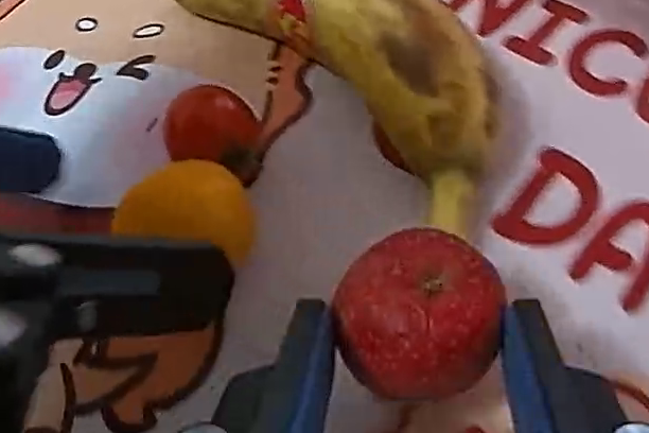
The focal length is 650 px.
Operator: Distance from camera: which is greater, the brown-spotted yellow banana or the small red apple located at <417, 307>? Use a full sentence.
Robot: Of the brown-spotted yellow banana and the small red apple located at <417, 307>, the more distant from the viewpoint is the brown-spotted yellow banana.
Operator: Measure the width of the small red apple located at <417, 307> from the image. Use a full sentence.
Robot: Side to side, the width of the small red apple located at <417, 307> is about 3.0 centimetres.
